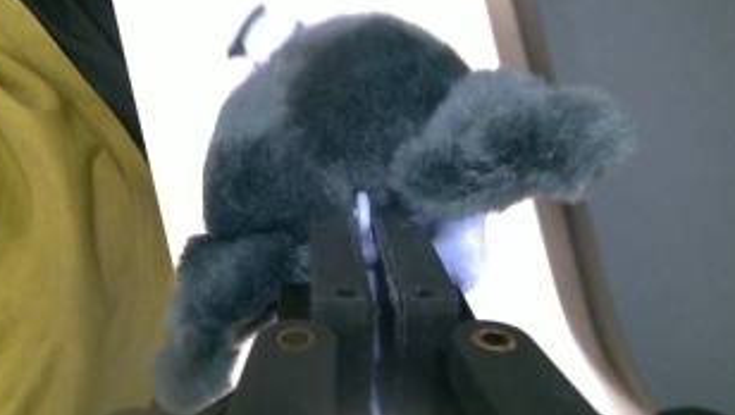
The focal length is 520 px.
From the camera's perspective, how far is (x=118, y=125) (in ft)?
0.913

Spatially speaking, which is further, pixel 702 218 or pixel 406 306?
pixel 702 218

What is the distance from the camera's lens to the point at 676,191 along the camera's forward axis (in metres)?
0.185

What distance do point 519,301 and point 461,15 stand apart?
0.342ft

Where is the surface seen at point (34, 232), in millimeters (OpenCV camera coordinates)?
(-169, 13, 247)

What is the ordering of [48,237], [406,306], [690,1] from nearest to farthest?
1. [406,306]
2. [690,1]
3. [48,237]

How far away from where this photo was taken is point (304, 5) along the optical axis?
0.639 feet

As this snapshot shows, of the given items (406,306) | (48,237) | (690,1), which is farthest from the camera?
(48,237)

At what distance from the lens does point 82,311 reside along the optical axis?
24.3cm

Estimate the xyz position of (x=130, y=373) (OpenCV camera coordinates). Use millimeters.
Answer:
(-128, 90, 265)

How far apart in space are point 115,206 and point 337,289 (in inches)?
8.71

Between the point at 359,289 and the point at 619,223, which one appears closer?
the point at 359,289

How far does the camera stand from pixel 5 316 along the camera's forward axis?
0.238 metres

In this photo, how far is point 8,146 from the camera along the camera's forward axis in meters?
0.245

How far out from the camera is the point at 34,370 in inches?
9.40

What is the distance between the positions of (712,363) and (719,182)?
6.1cm

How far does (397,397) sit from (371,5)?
153mm

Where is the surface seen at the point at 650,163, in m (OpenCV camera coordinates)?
(0.095, -0.015, 0.186)

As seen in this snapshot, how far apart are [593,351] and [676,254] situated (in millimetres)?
43

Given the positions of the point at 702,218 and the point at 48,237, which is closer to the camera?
the point at 702,218

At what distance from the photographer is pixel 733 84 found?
0.600 feet

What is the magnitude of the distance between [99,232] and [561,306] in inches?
8.54

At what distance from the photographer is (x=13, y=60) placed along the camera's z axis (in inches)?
10.32
